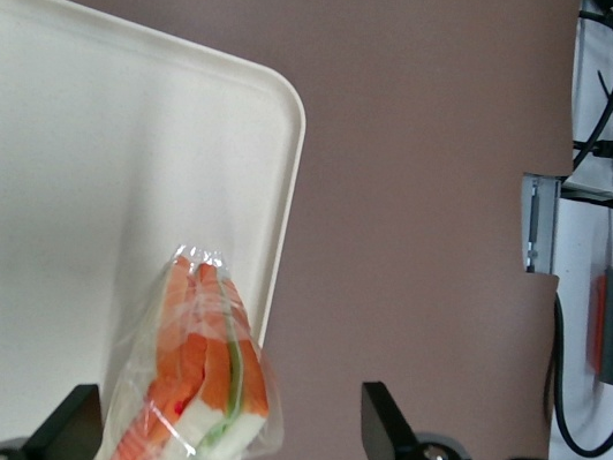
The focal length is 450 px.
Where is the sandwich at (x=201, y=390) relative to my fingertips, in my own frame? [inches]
0.6 inches left, 0.4 inches down, 0.6 inches forward.

